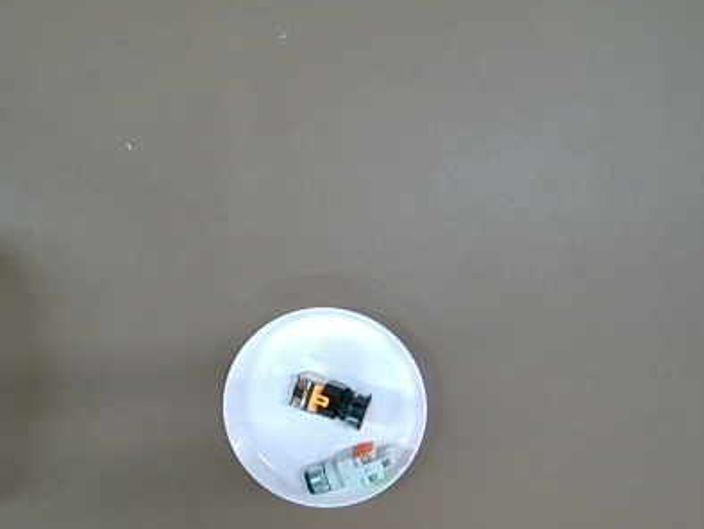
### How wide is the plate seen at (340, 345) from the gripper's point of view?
18.4 centimeters.

